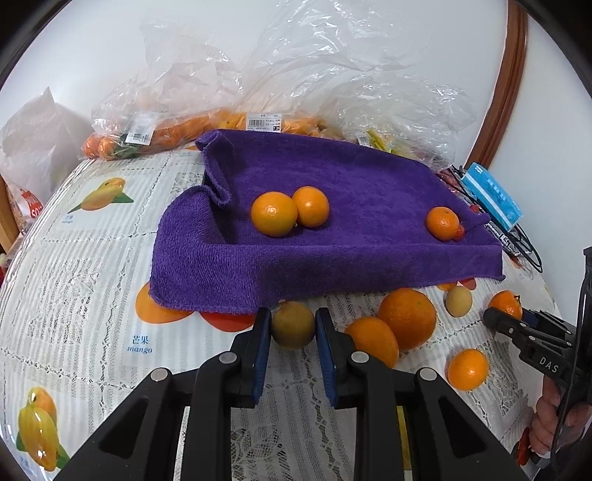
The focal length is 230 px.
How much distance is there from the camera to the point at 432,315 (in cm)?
12.2

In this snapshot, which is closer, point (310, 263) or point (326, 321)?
point (326, 321)

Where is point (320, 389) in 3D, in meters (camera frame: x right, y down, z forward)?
(0.016, 0.073, 0.110)

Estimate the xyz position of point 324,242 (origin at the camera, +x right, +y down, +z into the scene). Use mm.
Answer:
(26, -12, 183)

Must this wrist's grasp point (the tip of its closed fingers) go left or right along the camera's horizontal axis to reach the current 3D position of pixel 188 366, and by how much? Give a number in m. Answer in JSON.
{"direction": "left", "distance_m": 0.056}

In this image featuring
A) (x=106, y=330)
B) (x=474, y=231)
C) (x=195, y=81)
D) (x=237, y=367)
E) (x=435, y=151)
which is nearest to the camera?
(x=237, y=367)

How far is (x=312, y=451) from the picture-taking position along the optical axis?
0.084m

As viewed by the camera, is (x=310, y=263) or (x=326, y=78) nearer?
(x=310, y=263)

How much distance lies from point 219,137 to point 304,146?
0.125 meters

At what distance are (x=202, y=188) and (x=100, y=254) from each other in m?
0.103

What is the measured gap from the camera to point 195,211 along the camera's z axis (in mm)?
129

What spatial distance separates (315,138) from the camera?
0.272m

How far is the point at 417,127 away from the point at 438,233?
0.194 m

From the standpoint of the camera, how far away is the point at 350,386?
68 mm

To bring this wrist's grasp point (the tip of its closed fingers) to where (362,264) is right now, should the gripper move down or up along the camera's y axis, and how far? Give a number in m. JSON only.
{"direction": "up", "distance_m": 0.030}

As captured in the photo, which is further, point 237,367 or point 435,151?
point 435,151

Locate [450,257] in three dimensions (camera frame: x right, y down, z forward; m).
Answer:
(0.141, 0.001, 0.167)

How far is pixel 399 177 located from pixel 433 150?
0.089 metres

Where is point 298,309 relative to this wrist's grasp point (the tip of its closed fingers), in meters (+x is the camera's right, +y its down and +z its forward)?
(0.003, -0.009, -0.020)

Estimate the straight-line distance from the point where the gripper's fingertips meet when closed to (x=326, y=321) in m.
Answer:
0.033

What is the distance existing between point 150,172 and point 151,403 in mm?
256

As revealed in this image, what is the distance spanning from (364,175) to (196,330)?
284 mm

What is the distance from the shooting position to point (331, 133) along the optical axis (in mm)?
318

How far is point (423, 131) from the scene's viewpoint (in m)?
0.282

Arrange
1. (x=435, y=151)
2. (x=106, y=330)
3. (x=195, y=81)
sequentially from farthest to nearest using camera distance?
(x=435, y=151)
(x=195, y=81)
(x=106, y=330)

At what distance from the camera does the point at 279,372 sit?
0.373ft

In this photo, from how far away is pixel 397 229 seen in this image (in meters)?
0.221
